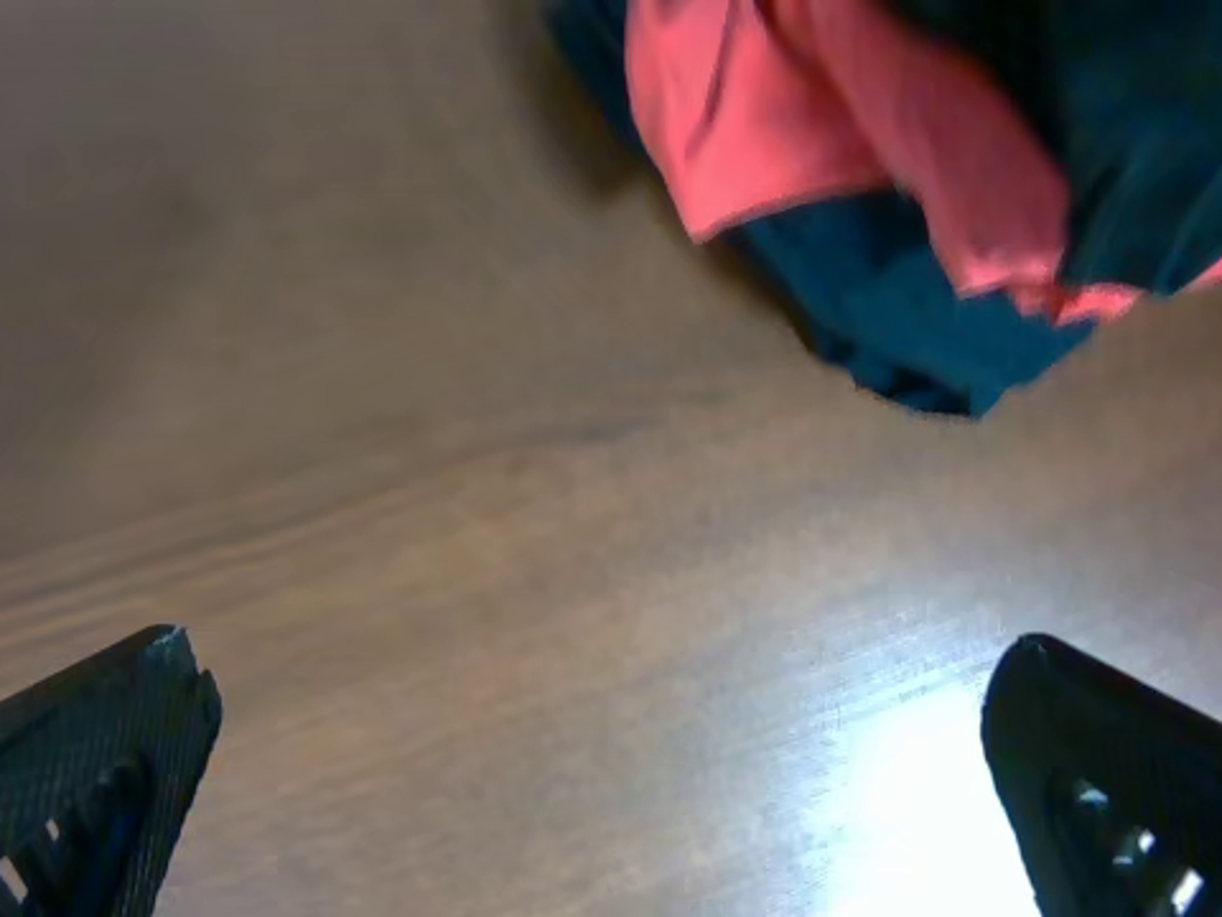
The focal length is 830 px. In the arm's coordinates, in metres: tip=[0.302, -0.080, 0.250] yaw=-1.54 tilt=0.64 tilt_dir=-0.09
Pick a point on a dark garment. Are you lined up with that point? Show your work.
Dark garment: pixel (927, 347)
Spot straight below the gripper: (542, 667)
Offset right in the picture ≈ 0.147 m
Offset up in the picture ≈ 0.125 m
Picture right, in the arm's axes = (cos(yaw), sin(yaw)) = (cos(-1.54), sin(-1.54)) = (0.031, -1.000)
Picture up, in the arm's axes = (-sin(yaw), cos(yaw)) = (1.000, 0.031)
Move = offset right × picture right + offset up × picture up = 0.147 × (0.031, -1.000) + 0.125 × (1.000, 0.031) = (0.130, -0.143) m
Goal = tip + move = (0.302, -0.080) + (0.130, -0.143) = (0.432, -0.223) m
Length of the move = √(0.130² + (-0.143)²) = 0.193 m
Lined up (within 0.02 m)? 0.193 ≥ 0.02, so no
